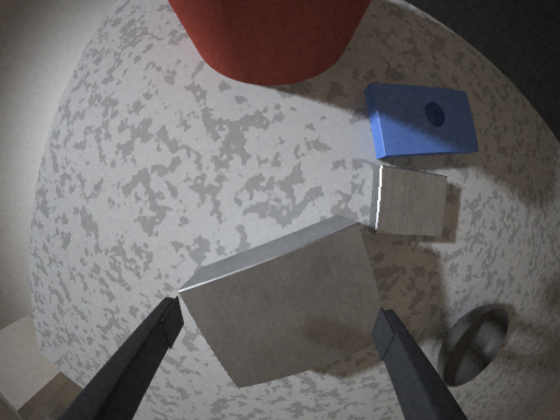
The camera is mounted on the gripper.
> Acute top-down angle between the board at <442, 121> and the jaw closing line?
11 deg
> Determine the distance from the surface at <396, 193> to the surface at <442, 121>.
7.1 cm
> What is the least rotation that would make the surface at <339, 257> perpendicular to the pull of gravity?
0 deg
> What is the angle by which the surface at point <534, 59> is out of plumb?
0 deg
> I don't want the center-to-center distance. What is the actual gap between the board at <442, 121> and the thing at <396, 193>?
0.6 cm
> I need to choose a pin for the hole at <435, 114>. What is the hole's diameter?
2.0 cm
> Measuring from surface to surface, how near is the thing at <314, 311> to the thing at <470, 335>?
8.2 cm
